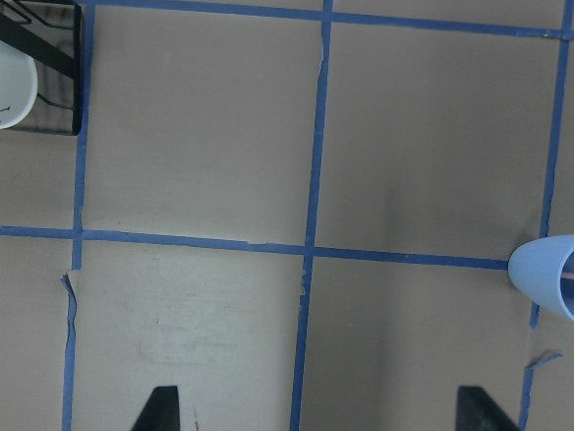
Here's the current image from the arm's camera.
| depth to the light blue plastic cup (meters) | 0.406 |
| the light blue plastic cup left or right of hand | right |
| the light blue plastic cup up/down offset (gripper frame) (meters; count up as positive) | +0.004 |
